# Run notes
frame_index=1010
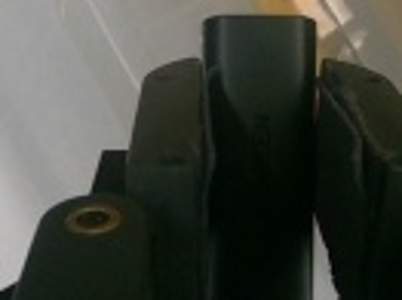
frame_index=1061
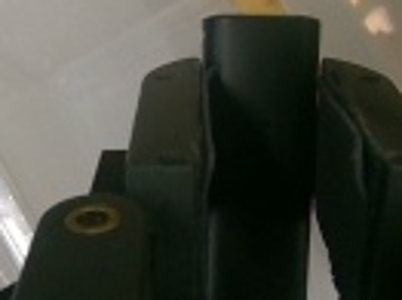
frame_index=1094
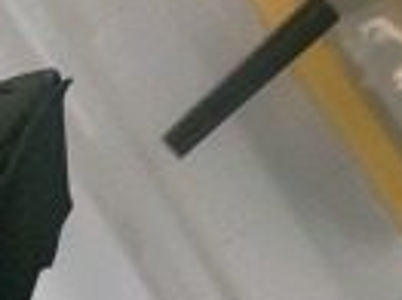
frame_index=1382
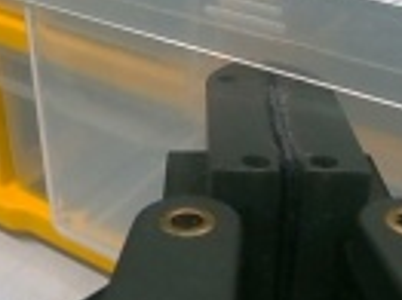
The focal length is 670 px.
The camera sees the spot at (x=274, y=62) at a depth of 3.9 in.
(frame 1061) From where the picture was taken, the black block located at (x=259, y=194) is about 4.1 in away.
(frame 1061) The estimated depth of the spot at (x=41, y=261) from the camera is 2.7 in.
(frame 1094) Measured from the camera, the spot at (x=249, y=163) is 12.5 in away.
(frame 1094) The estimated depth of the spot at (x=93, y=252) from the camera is 12.2 in.
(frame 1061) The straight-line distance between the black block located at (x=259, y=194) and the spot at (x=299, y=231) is 0.3 in.
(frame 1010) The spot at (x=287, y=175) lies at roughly 3.9 in from the camera.
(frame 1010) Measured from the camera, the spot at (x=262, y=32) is 3.9 in away.
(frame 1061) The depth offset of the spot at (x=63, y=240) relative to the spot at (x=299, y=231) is -1.4 in.
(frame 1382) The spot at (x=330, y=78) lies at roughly 3.7 in from the camera.
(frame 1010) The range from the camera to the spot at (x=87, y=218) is 3.0 in.
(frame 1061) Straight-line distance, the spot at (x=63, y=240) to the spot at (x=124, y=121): 8.9 in.
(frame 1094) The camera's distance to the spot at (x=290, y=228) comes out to 12.5 in.
